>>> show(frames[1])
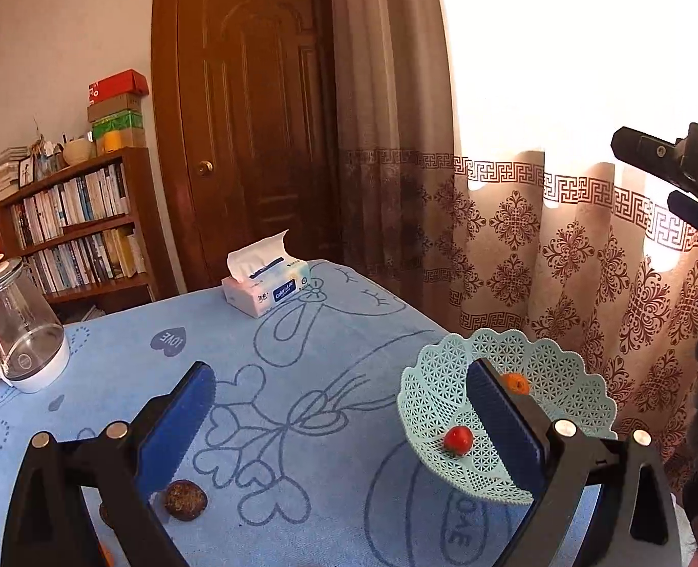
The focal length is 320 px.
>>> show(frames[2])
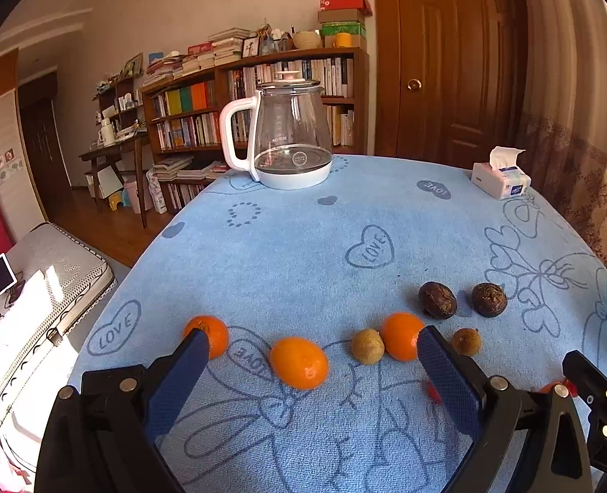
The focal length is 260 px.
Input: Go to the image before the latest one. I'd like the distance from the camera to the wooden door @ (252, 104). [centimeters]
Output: 113.9 cm
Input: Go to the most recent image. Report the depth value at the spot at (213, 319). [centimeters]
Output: 19.6 cm
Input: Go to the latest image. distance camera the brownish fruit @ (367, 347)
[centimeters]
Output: 17.8 cm
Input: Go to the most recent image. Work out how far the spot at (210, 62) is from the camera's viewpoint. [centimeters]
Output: 115.0 cm
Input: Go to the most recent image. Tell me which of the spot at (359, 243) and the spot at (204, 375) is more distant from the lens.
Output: the spot at (359, 243)
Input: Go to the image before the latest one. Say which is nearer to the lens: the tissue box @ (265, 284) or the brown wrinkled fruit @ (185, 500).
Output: the brown wrinkled fruit
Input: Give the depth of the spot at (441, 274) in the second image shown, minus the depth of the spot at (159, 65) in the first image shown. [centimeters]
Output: -66.6 cm
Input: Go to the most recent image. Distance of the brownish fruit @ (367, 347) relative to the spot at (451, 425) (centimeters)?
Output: 9.4 cm
